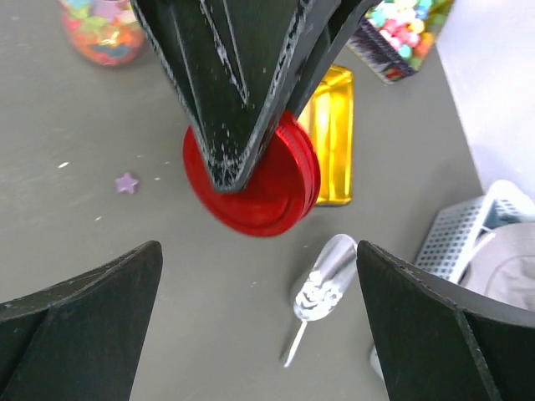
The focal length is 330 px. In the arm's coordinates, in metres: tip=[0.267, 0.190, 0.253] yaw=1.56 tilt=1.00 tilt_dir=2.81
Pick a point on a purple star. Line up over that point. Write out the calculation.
Purple star: pixel (125, 184)
Spot straight below the gripper: (165, 231)
Gap right in the image ≈ -0.043 m
Gap up in the image ≈ 0.050 m
Image right, in the arm's axes = (cos(yaw), sin(yaw)) = (cos(1.56), sin(1.56)) = (0.011, 1.000)
Image up, in the arm's axes = (-sin(yaw), cos(yaw)) = (-1.000, 0.011)
Move = gap right × image right + gap up × image up = -0.043 × (0.011, 1.000) + 0.050 × (-1.000, 0.011) = (-0.050, -0.042) m
New position = tip + move = (0.267, 0.190) + (-0.050, -0.042) = (0.217, 0.148) m
Length of the move = √((-0.050)² + (-0.042)²) = 0.065 m
Lined up already (within 0.02 m)? 0.065 ≥ 0.02, so no
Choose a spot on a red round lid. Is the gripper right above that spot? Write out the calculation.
Red round lid: pixel (279, 195)
Spot straight below the gripper: (165, 231)
Gap right in the image ≈ 0.000 m
Gap up in the image ≈ 0.022 m
Image right, in the arm's axes = (cos(yaw), sin(yaw)) = (cos(1.56), sin(1.56)) = (0.011, 1.000)
Image up, in the arm's axes = (-sin(yaw), cos(yaw)) = (-1.000, 0.011)
Move = gap right × image right + gap up × image up = 0.000 × (0.011, 1.000) + 0.022 × (-1.000, 0.011) = (-0.022, 0.000) m
New position = tip + move = (0.267, 0.190) + (-0.022, 0.000) = (0.245, 0.190) m
Length of the move = √((-0.022)² + 0.000²) = 0.022 m
Lined up (within 0.02 m)? 0.022 ≥ 0.02, so no
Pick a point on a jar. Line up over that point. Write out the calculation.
Jar: pixel (103, 29)
Spot straight below the gripper: (165, 231)
Gap right in the image ≈ -0.069 m
Gap up in the image ≈ 0.174 m
Image right, in the arm's axes = (cos(yaw), sin(yaw)) = (cos(1.56), sin(1.56)) = (0.011, 1.000)
Image up, in the arm's axes = (-sin(yaw), cos(yaw)) = (-1.000, 0.011)
Move = gap right × image right + gap up × image up = -0.069 × (0.011, 1.000) + 0.174 × (-1.000, 0.011) = (-0.175, -0.067) m
New position = tip + move = (0.267, 0.190) + (-0.175, -0.067) = (0.092, 0.123) m
Length of the move = √((-0.175)² + (-0.067)²) = 0.187 m
Lined up already (within 0.02 m)? 0.187 ≥ 0.02, so no
